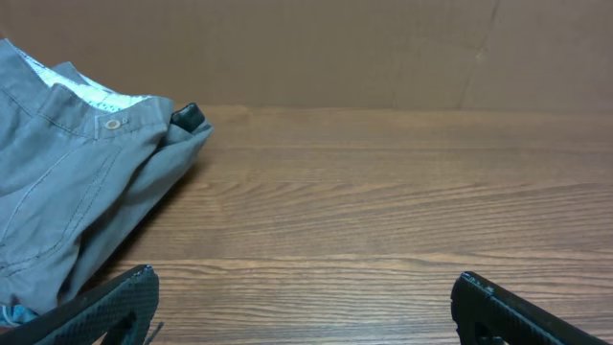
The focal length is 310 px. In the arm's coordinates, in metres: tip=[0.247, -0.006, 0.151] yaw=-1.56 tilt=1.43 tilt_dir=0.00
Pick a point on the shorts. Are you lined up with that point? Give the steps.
Shorts: pixel (66, 182)
Where the gripper would land if lowered vertically: below the image
Error right in the image ≈ -0.180 m
Error up in the image ≈ 0.131 m
Image right, in the arm's axes = (cos(yaw), sin(yaw)) = (cos(-1.56), sin(-1.56)) = (0.011, -1.000)
Image up, in the arm's axes = (-sin(yaw), cos(yaw)) = (1.000, 0.011)
Move = error right × image right + error up × image up = -0.180 × (0.011, -1.000) + 0.131 × (1.000, 0.011) = (0.129, 0.181) m
Target = tip + move = (0.247, -0.006) + (0.129, 0.181) = (0.376, 0.175) m
Distance to move = √(0.129² + 0.181²) = 0.222 m
Lined up (within 0.02 m)? 0.222 ≥ 0.02, so no
